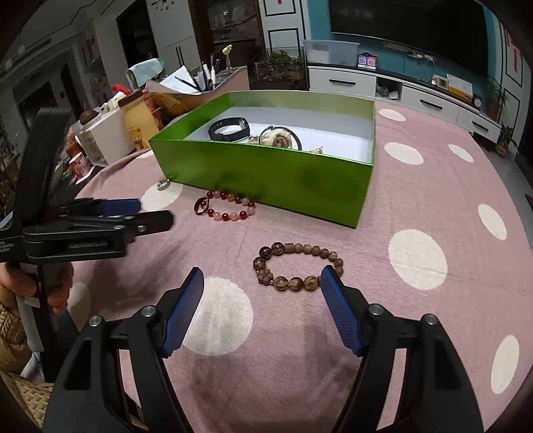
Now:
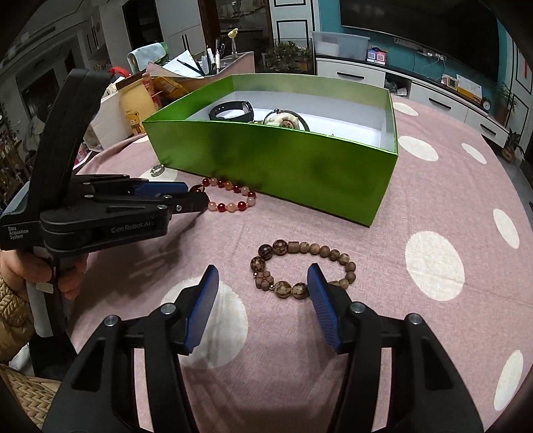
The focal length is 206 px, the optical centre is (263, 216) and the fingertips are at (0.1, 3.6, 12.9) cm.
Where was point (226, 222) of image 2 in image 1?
[230, 229]
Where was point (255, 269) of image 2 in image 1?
[256, 267]
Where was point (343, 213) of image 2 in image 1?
[331, 217]
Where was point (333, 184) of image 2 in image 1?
[322, 194]
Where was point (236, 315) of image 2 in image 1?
[242, 307]
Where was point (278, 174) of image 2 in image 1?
[274, 186]
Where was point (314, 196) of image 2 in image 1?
[305, 204]
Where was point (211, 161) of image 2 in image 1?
[213, 176]
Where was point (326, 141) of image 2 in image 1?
[314, 157]
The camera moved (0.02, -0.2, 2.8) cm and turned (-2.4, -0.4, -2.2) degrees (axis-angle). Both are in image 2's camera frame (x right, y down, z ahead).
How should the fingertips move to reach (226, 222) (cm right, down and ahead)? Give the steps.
Same point in image 1: (230, 229)
Lens distortion: small
Without the rotation = (230, 229) rotated by (2.4, 0.4, 2.2) degrees = (231, 219)
Shift in x = 231 - 226 = 5 px, too small to triangulate
Depth by eye ≈ 18.2 cm
Right of the camera = (x - centre x) · depth / focal length = (226 - 263) · 18.2 / 206 = -3.3 cm
Down from the camera = (y - centre y) · depth / focal length = (222 - 216) · 18.2 / 206 = 0.5 cm
From the fingertips = (right, down, depth) - fingertips = (-3.3, 0.5, 18.2) - (0.1, 3.6, 12.9) = (-3.4, -3.1, 5.3) cm
Between the fingers? no
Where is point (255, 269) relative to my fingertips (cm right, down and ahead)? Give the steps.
Same point in image 1: (256, 267)
Lens distortion: small
Without the rotation = (256, 267) rotated by (2.4, 0.4, 2.2) degrees = (256, 258)
Shift in y = 258 - 269 = -11 px
Pixels from centre = 258 - 216 = 42 px
Depth = (focal length · move down - pixels from centre · move ahead) / shift = (206 · (-0.2) - 42 · 2.8) / (-11) = (-41.2 - 117.6) / (-11) = -158.8 / (-11) = 14.4 cm
Right of the camera = (x - centre x) · depth / focal length = (255 - 263) · 14.4 / 206 = -0.6 cm
Down from the camera = (y - centre y) · depth / focal length = (269 - 216) · 14.4 / 206 = 3.7 cm
From the fingertips = (right, down, depth) - fingertips = (-0.6, 3.7, 14.4) - (0.1, 3.6, 12.9) = (-0.7, 0.1, 1.5) cm
Between the fingers? maybe
